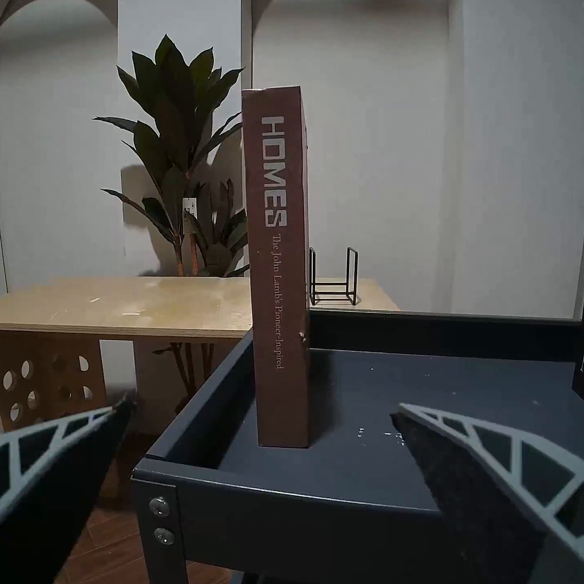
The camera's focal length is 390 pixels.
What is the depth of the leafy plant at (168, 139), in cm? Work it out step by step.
Actual span: about 69.0 cm
Endpoints: (165, 37), (173, 248)
Span in pixels = sqrt((173 - 165)^2 + (248 - 37)^2) = 211 px
Distance = focal length * actual span / span in pixels = 390 * 69.0 / 211 = 127.5 cm
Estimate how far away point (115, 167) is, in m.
1.69
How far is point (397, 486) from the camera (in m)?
0.27
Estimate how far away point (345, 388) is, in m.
0.42
